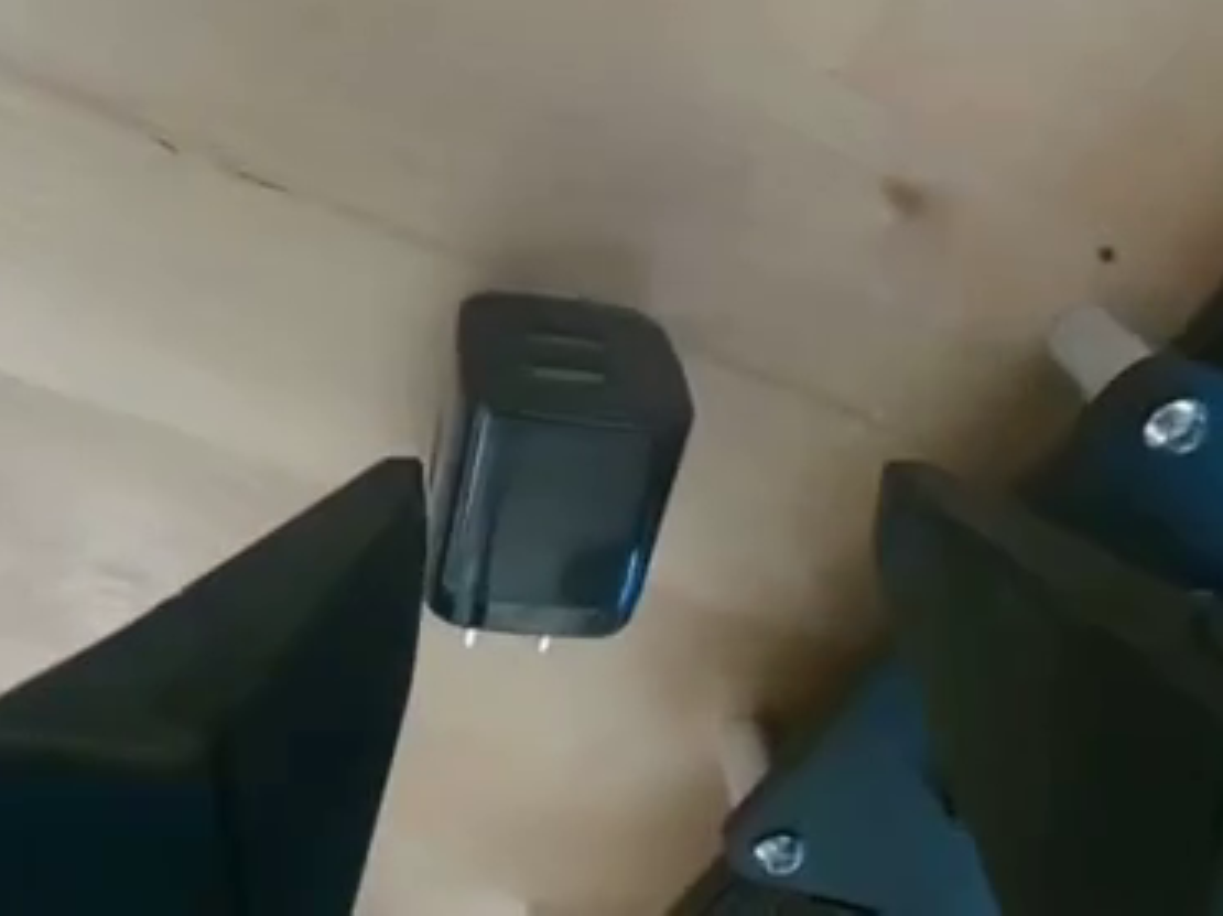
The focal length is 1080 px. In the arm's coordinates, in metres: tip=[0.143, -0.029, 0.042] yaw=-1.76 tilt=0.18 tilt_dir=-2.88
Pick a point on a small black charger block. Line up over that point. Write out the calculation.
Small black charger block: at (553, 467)
Going straight down, the gripper lands at: (620, 370)
Offset right in the picture ≈ -0.009 m
Offset up in the picture ≈ -0.009 m
Picture right, in the arm's axes = (cos(yaw), sin(yaw)) = (cos(-1.76), sin(-1.76)) = (-0.188, -0.982)
Picture up, in the arm's axes = (-sin(yaw), cos(yaw)) = (0.982, -0.188)
Move = offset right * picture right + offset up * picture up = -0.009 * (-0.188, -0.982) + (-0.009) * (0.982, -0.188) = (-0.007, 0.011) m
Target = tip + move = (0.143, -0.029) + (-0.007, 0.011) = (0.136, -0.018) m
Length of the move = sqrt((-0.007)^2 + 0.011^2) = 0.013 m
Already lined up (within 0.02 m)? 0.013 < 0.02, so yes
